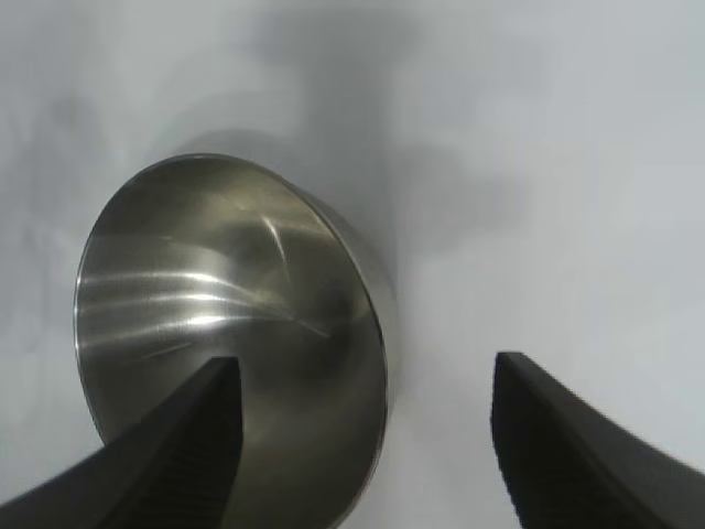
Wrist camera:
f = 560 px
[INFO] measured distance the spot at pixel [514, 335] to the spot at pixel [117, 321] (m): 0.221
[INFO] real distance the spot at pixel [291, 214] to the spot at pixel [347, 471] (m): 0.151
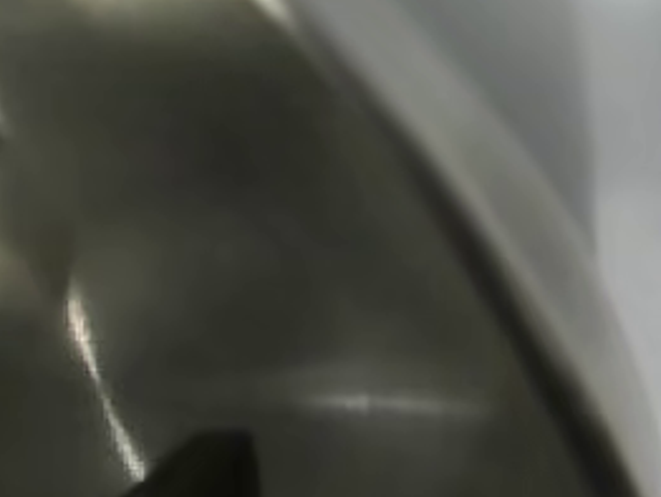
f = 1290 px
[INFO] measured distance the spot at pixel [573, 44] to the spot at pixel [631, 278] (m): 0.031
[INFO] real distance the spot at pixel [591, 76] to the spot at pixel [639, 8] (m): 0.010
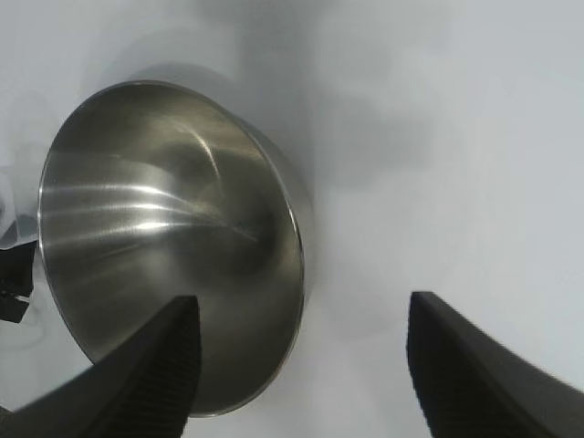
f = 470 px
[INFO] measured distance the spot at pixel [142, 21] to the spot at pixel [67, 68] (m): 0.085
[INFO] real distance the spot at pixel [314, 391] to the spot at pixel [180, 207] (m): 0.167
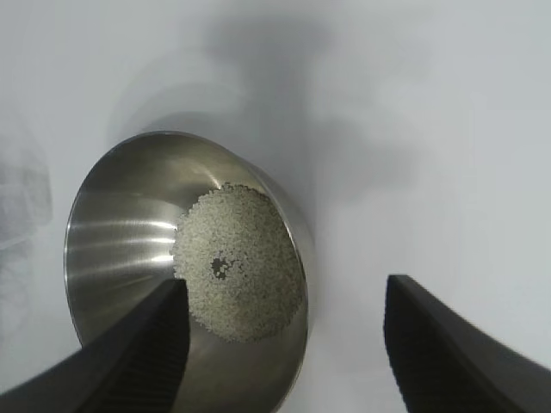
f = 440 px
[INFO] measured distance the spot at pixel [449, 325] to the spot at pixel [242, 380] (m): 0.244
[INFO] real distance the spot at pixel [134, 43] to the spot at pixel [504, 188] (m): 0.326
